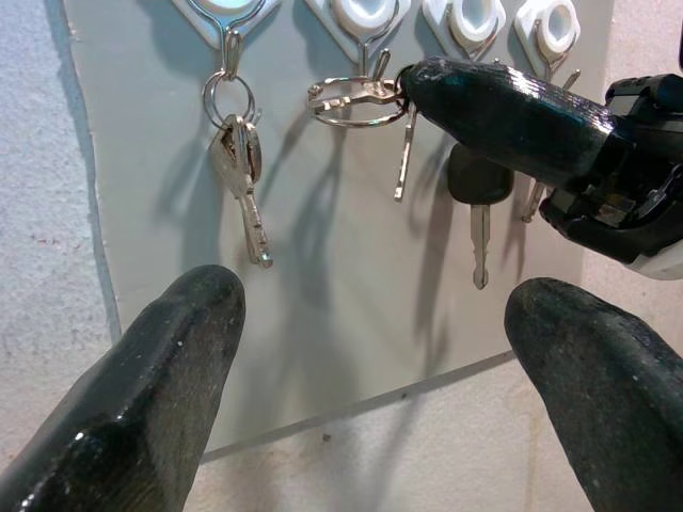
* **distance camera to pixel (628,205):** 147 mm
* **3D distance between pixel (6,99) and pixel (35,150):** 17 mm
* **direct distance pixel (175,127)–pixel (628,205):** 166 mm
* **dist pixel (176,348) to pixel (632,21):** 351 mm
